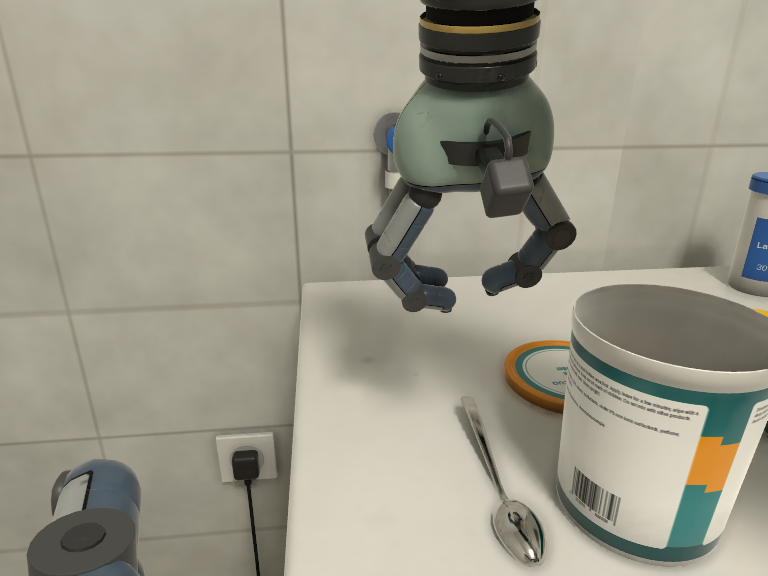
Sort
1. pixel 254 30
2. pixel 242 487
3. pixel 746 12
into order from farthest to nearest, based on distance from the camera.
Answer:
pixel 242 487, pixel 746 12, pixel 254 30

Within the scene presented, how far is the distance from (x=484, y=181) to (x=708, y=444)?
6.40 inches

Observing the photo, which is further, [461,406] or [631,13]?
[631,13]

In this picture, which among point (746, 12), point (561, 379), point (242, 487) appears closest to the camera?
point (561, 379)

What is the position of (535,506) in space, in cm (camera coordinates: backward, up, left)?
(-33.1, -13.4, -9.3)

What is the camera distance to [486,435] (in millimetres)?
374

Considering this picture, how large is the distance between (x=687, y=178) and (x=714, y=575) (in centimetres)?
58.5

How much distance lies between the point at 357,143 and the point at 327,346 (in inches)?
10.86

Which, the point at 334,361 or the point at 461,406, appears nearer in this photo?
the point at 461,406

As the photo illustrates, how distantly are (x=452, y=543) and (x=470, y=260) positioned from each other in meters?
0.478

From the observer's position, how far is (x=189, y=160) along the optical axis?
648 millimetres

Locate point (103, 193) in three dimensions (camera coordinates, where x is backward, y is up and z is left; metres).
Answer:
(-0.651, 0.114, 0.338)

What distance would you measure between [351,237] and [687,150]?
0.459 m

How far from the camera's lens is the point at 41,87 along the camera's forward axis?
0.600 metres

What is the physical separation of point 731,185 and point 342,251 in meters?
0.540

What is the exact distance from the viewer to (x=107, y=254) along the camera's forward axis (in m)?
0.680

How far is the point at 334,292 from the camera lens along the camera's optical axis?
638 millimetres

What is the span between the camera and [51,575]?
0.083 meters

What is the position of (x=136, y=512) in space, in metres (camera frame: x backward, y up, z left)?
(-0.106, -0.044, 0.049)

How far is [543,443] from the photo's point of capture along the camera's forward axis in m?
0.385

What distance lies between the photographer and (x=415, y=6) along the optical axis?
612mm

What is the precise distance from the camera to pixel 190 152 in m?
0.644

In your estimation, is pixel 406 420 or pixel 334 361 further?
pixel 334 361
